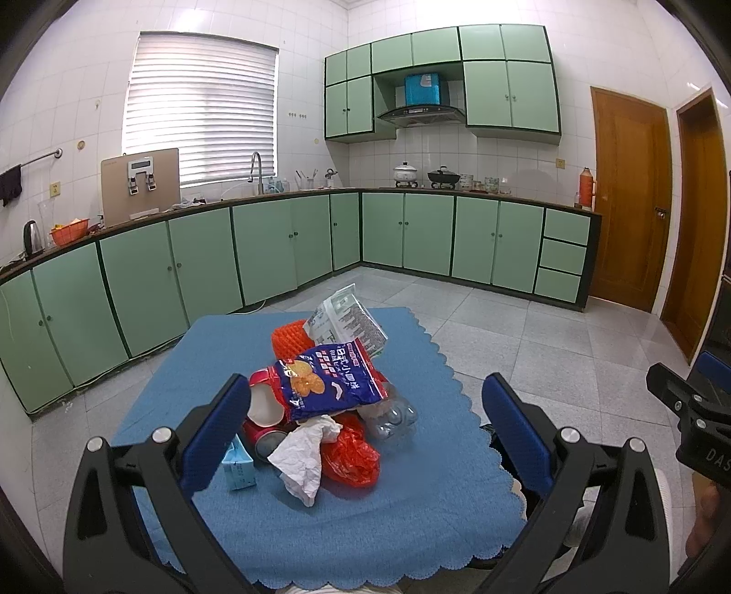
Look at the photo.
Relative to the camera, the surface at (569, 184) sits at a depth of 191 cm.
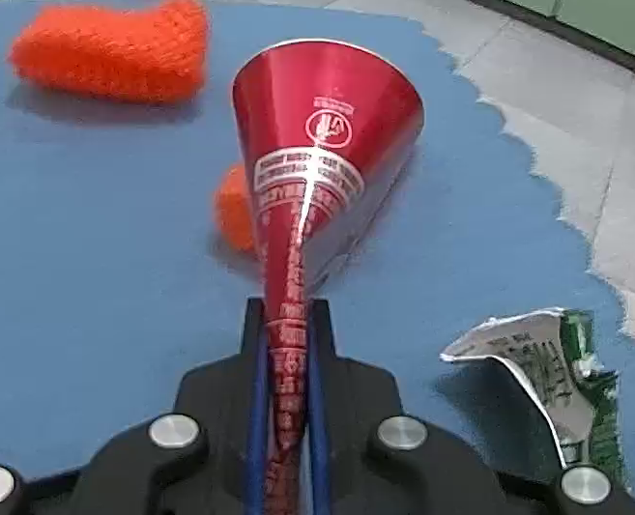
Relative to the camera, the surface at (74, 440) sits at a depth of 18 cm.
